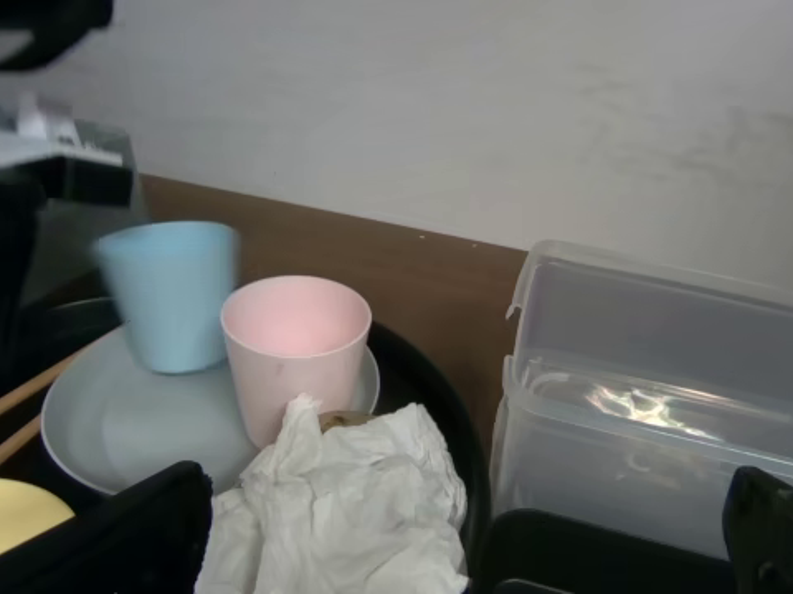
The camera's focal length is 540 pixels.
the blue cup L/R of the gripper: left
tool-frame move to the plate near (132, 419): left: 8 inches, down: 5 inches and forward: 7 inches
